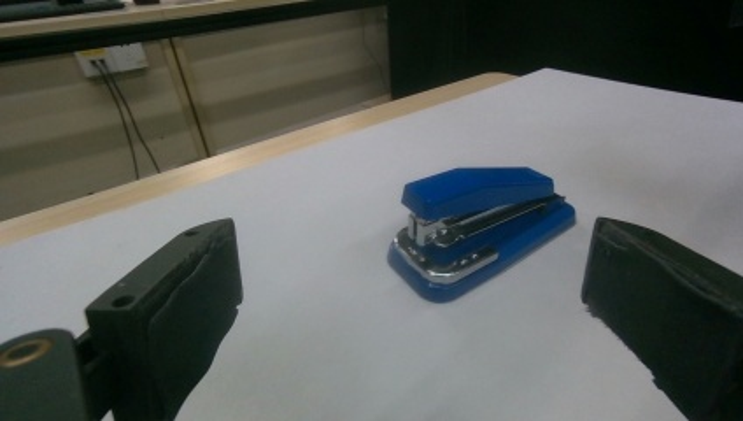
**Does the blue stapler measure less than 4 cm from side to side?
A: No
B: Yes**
A

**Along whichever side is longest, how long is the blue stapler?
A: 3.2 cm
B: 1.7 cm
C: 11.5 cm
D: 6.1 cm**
C

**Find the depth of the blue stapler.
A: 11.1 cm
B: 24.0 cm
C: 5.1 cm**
B

